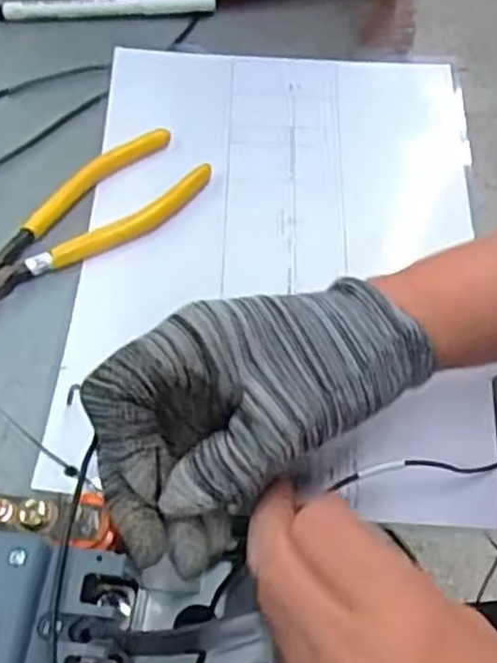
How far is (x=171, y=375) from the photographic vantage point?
0.27m

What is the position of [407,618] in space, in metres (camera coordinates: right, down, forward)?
(0.048, 0.087, 0.222)

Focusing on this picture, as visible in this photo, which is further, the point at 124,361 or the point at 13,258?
the point at 13,258

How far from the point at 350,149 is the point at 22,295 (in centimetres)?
20.4

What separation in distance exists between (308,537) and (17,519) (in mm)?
112

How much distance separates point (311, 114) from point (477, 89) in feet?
3.38

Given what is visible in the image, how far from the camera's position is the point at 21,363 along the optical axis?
14.62 inches

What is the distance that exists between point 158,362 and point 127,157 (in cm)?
20.0

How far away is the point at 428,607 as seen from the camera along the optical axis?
8.86 inches

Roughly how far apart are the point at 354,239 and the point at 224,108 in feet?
0.38

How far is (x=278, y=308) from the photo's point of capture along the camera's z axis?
0.923ft

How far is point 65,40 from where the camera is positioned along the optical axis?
49.5cm

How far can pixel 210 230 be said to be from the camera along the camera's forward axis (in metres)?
0.41

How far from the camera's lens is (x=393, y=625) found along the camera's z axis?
0.22 metres

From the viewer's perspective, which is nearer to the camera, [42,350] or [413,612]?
[413,612]

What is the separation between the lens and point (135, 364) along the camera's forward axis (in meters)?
0.27

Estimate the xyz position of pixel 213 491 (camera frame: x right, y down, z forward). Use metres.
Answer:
(-0.012, 0.057, 0.265)

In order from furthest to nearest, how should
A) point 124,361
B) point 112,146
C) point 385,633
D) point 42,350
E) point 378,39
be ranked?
1. point 378,39
2. point 112,146
3. point 42,350
4. point 124,361
5. point 385,633

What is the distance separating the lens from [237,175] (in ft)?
1.42

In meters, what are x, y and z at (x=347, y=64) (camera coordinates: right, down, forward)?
(0.063, -0.168, 0.473)

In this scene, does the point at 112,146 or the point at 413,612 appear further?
the point at 112,146

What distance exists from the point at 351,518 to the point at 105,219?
24.0 centimetres

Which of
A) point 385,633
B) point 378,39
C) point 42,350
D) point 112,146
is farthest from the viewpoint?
point 378,39
